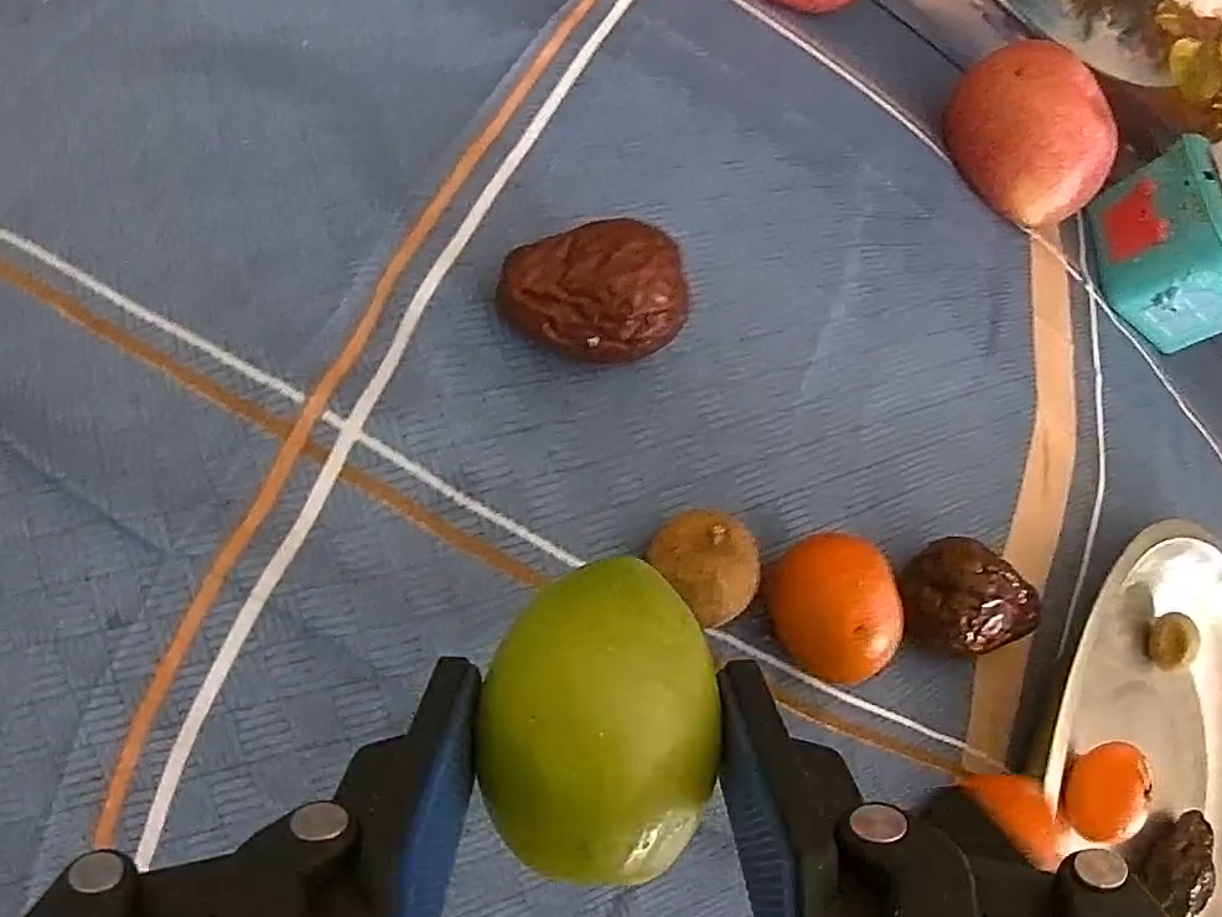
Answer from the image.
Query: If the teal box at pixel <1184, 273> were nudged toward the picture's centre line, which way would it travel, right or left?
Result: left
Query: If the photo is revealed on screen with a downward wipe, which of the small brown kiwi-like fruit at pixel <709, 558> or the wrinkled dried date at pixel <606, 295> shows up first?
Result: the wrinkled dried date
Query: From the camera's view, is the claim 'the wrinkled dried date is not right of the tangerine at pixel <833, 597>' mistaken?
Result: no
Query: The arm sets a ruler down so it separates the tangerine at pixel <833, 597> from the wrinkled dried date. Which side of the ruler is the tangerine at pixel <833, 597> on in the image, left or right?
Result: right
